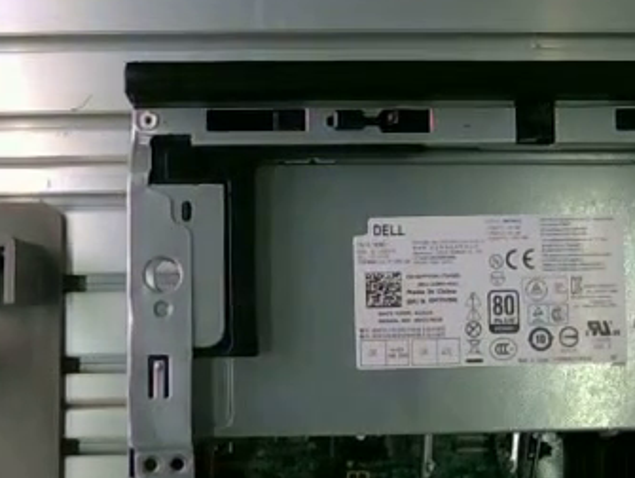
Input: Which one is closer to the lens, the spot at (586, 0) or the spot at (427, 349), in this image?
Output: The spot at (427, 349)
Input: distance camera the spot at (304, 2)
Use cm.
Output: ~38.2 cm
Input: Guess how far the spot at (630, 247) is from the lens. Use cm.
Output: ~21.9 cm
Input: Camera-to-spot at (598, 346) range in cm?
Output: ~21.6 cm
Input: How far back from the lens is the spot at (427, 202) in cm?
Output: ~21.6 cm
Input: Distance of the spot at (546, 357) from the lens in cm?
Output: ~21.5 cm
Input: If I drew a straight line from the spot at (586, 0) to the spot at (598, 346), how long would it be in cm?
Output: ~23.9 cm
